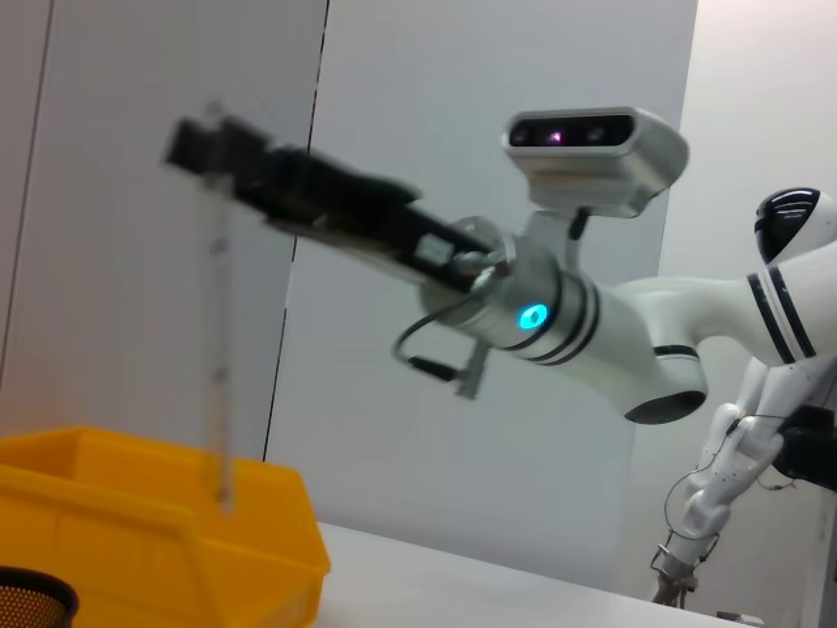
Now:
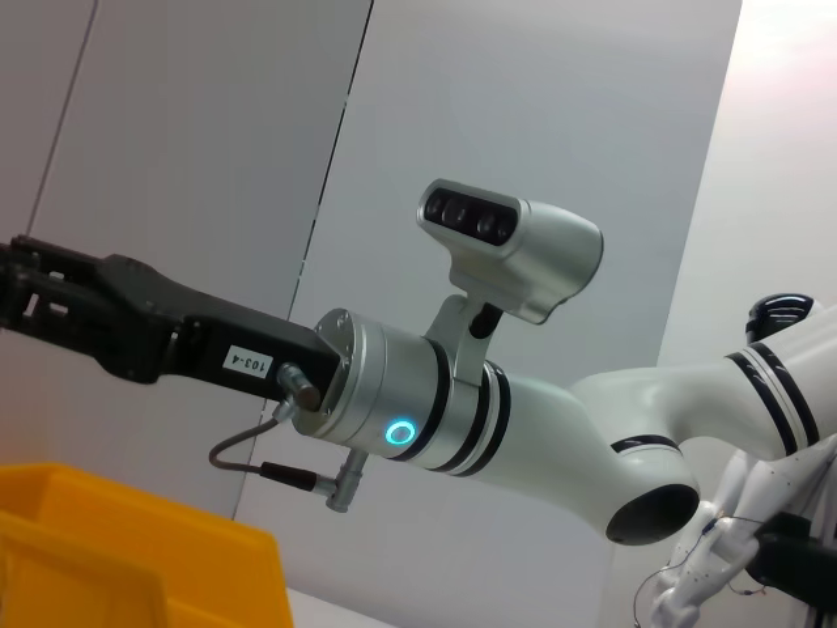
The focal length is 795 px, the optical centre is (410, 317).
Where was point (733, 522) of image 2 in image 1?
[755, 420]
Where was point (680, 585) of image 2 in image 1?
[709, 486]
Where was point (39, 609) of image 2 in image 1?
[83, 559]
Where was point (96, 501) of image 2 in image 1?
[126, 457]
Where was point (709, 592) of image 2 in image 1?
[738, 490]
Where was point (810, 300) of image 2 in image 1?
[816, 192]
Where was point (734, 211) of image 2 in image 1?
[736, 110]
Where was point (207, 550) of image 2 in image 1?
[237, 491]
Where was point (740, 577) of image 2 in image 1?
[768, 473]
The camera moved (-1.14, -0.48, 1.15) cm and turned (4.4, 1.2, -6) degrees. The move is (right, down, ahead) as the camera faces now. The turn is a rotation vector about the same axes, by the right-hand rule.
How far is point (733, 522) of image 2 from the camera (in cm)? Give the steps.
Match in image 1: (755, 420)
Lens distortion: small
Corrected for the turn = (755, 420) rotated by (-4.4, -1.2, 6) degrees = (724, 517)
Parallax in x = 724 - 733 = -9 px, too small to triangulate
Depth by eye ≈ 174.7 cm
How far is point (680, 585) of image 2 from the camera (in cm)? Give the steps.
Match in image 1: (709, 486)
Lens distortion: small
Corrected for the turn = (709, 486) rotated by (-4.4, -1.2, 6) degrees = (674, 580)
Parallax in x = 674 - 680 = -6 px, too small to triangulate
Depth by eye ≈ 179.1 cm
